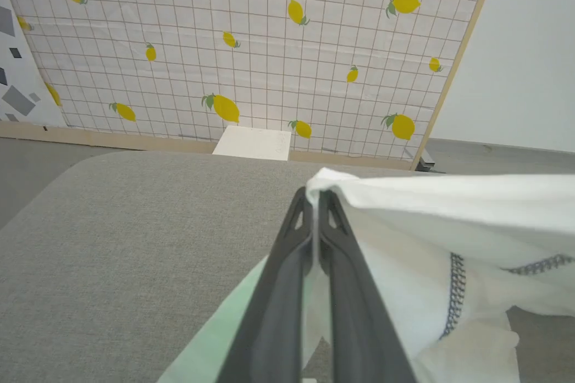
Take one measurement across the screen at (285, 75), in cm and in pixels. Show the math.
Physical span ~ 125.7 cm
Opposite edges: (42, 75), (449, 75)
Span in pixels = 449 - 42 = 407 px
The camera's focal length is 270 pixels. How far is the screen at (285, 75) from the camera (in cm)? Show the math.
Depth = focal length * physical span / span in pixels = 270 * 125.7 / 407 = 83.4 cm
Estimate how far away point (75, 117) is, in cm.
89.9
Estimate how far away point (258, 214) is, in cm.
32.6
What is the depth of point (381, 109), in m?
0.87
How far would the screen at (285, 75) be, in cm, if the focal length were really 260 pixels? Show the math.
Depth = focal length * physical span / span in pixels = 260 * 125.7 / 407 = 80.3 cm
